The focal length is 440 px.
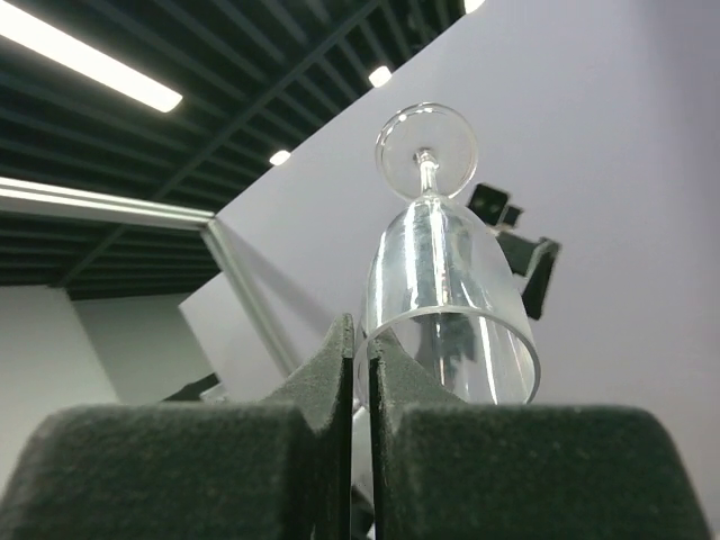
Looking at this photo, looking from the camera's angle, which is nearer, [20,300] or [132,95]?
[132,95]

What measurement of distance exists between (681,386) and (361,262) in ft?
1.905

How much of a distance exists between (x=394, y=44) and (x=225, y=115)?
122.2 cm

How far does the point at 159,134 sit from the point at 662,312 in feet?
9.612

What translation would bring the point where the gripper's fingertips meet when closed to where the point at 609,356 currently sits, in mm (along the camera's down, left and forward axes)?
(117, -401, 574)

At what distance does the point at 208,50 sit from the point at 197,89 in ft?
0.868

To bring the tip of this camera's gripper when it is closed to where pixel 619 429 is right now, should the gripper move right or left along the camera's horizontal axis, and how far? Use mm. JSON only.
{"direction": "right", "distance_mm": 21}

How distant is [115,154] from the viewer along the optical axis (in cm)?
281.3

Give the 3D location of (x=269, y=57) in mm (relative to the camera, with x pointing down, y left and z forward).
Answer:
(-1332, 600, 2678)

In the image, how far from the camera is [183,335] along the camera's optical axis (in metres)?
4.306

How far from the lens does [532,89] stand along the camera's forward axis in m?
0.762

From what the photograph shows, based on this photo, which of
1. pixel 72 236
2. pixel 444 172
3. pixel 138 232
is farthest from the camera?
pixel 138 232

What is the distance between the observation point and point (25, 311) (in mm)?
3179

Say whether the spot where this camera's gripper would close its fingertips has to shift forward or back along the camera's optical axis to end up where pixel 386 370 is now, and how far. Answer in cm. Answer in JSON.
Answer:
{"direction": "back", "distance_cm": 5.2}

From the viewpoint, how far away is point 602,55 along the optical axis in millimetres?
725

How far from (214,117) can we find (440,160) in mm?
3043

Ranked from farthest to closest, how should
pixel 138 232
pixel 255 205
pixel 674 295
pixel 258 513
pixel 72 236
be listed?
pixel 138 232 → pixel 72 236 → pixel 255 205 → pixel 674 295 → pixel 258 513

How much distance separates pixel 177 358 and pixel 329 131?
12.323ft

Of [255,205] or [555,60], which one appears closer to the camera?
[555,60]

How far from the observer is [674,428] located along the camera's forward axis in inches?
27.31

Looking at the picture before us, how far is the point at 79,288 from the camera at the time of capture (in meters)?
3.632

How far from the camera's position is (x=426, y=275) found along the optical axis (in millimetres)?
139

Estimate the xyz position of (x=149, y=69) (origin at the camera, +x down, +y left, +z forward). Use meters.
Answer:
(-1.108, 1.172, 2.339)

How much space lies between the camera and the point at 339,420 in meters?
0.071

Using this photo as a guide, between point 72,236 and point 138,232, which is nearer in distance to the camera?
point 72,236

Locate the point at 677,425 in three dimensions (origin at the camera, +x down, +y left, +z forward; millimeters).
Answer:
(238, -493, 693)

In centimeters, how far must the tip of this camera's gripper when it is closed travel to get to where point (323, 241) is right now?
77.3
